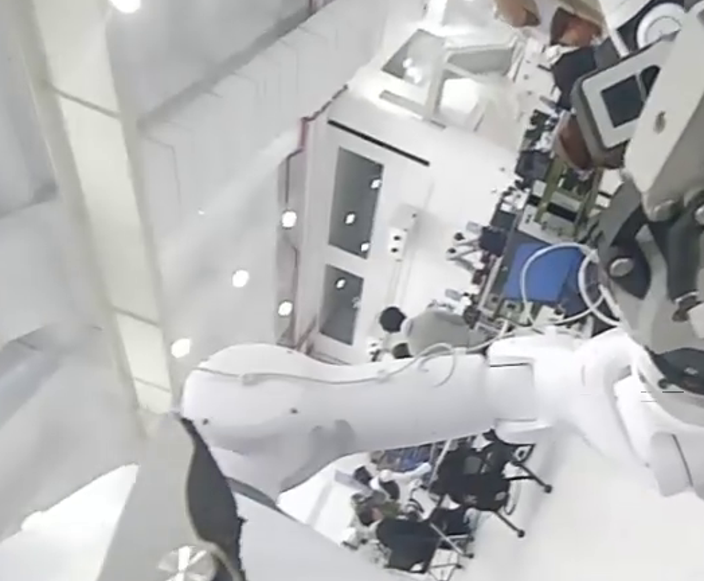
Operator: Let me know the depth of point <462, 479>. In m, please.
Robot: about 4.07 m
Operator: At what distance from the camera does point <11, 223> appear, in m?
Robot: about 4.57 m
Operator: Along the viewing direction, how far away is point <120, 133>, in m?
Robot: about 4.45 m
